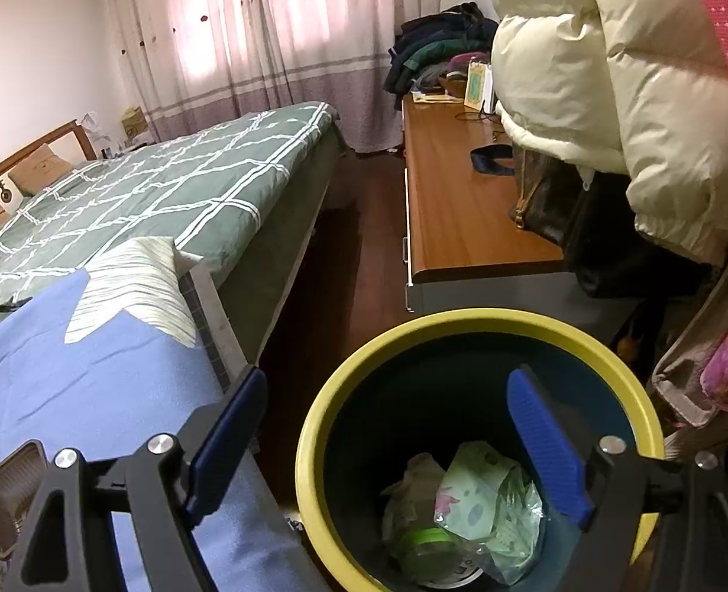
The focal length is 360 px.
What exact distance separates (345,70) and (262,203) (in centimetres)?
200.5

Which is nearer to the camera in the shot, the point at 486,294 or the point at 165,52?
the point at 486,294

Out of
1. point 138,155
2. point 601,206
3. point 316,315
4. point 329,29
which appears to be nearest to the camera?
point 601,206

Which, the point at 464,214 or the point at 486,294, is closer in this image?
the point at 486,294

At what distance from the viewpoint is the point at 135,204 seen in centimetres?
109.7

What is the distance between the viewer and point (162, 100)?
2.509 meters

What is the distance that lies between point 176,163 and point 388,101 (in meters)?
1.675

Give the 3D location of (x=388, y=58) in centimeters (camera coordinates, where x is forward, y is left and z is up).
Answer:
(223.7, -15.9, 171.9)

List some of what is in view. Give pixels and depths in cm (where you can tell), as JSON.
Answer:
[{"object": "tray", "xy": [11, 492]}, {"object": "wooden desk", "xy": [460, 202], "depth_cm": 69.0}, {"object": "yellow-rimmed bin", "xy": [508, 326], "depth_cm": 26.6}]

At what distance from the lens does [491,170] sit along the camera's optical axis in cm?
77.0

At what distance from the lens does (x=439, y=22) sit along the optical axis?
6.215ft

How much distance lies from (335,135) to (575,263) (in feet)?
5.889

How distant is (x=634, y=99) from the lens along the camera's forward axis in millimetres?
146

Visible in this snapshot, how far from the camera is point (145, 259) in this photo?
1.013ft

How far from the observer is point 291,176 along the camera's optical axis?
115.2 cm

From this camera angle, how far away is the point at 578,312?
1.772ft

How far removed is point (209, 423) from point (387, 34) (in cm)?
281.2

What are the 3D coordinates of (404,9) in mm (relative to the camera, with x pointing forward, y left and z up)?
(2069, -271, 2121)
